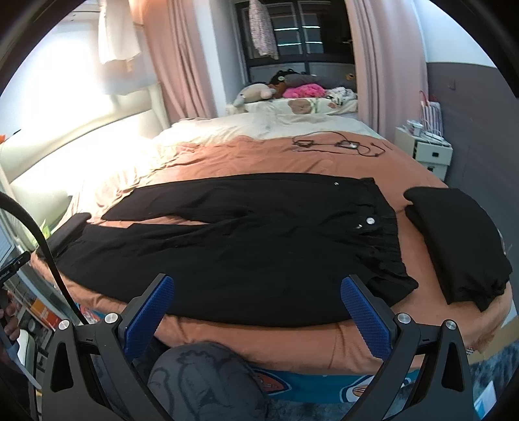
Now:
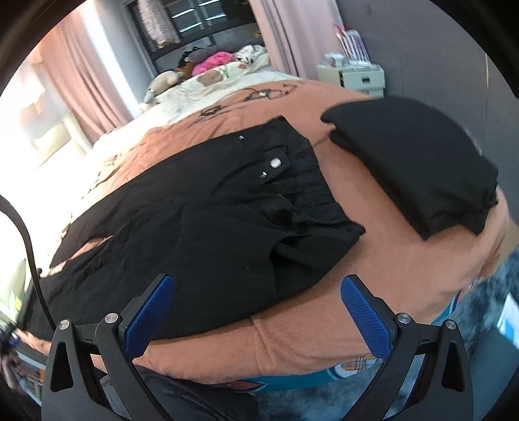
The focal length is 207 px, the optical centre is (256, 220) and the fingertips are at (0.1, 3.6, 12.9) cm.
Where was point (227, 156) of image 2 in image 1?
[325, 196]
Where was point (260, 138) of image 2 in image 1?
[353, 191]
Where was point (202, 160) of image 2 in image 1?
[301, 190]
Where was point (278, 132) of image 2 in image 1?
[368, 192]
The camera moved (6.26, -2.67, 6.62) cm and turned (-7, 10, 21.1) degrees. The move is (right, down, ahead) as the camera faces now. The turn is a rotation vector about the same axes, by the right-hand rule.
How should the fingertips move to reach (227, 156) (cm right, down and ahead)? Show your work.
Match in image 1: (325, 196)
Lens distortion: too large to triangulate
Depth ~ 29.1 cm
Right of the camera ~ -4.3 cm
Down from the camera ~ -9.4 cm
Offset = (right, down, depth) - fingertips = (-4.3, -9.4, 29.1) - (0.1, 3.6, 12.9) = (-4.4, -13.0, 16.2) cm
Would closing now pinch that exact spot? no
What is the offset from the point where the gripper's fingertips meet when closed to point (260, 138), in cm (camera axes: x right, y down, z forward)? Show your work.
Match in image 1: (353, 191)
Lens distortion: too large to triangulate
Depth ~ 29.6 cm
Right of the camera ~ 0.6 cm
Down from the camera ~ -12.4 cm
Offset = (right, down, depth) - fingertips = (0.6, -12.4, 29.6) - (0.1, 3.6, 12.9) = (0.5, -16.0, 16.7) cm
Would closing now pinch that exact spot? no
